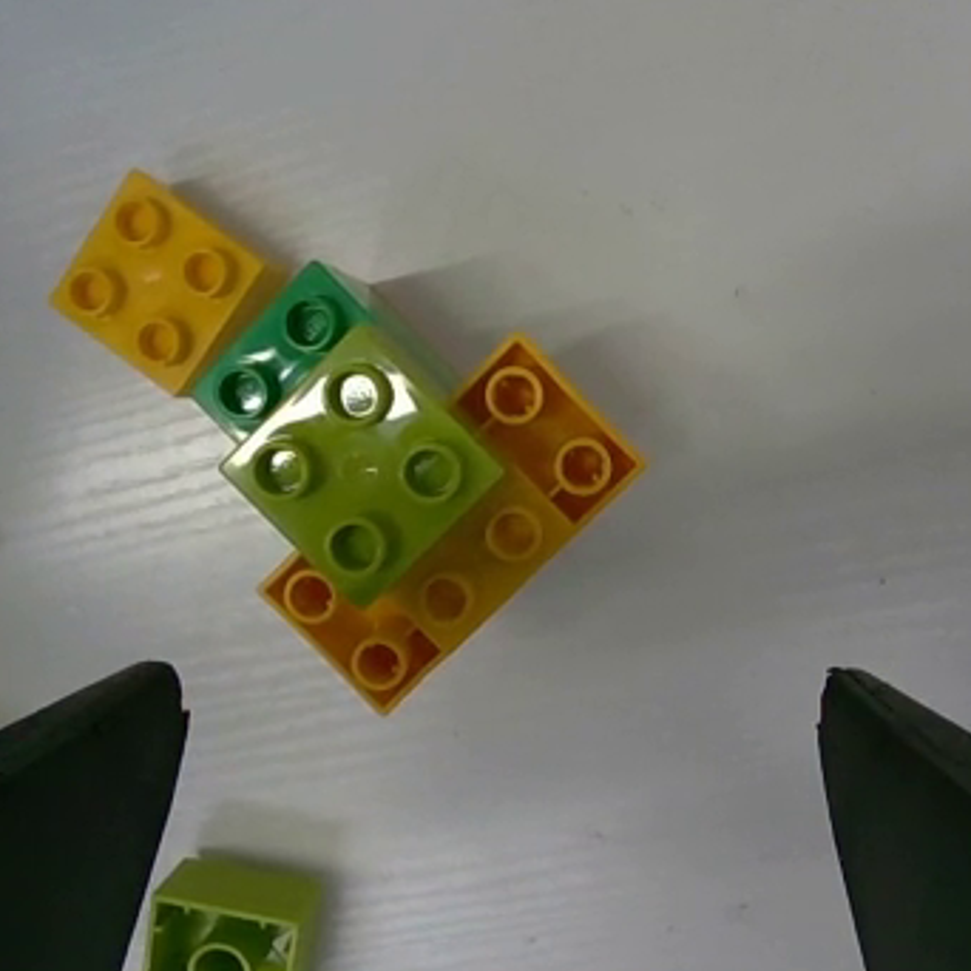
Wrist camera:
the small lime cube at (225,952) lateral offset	Left 0.062 meters
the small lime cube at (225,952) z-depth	0.239 meters
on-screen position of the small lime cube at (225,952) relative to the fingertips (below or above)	Below
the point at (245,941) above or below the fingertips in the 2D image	Below
